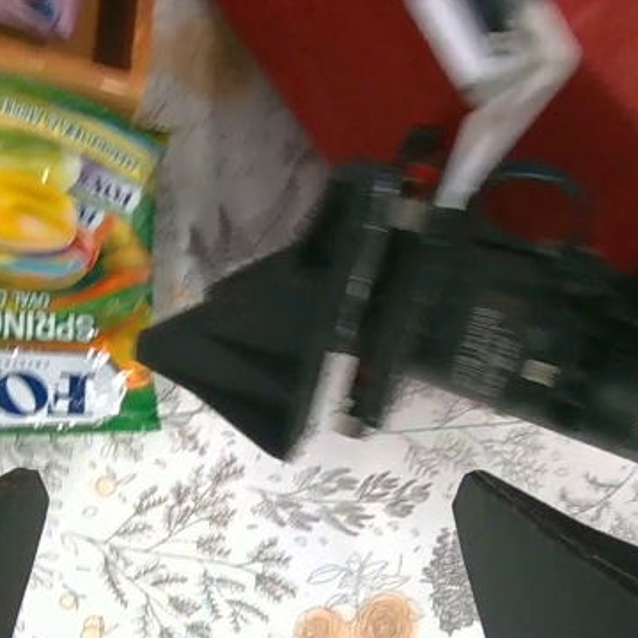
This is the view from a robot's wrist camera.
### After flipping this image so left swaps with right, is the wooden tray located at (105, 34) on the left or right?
right

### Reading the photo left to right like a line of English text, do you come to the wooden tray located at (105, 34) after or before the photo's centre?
before

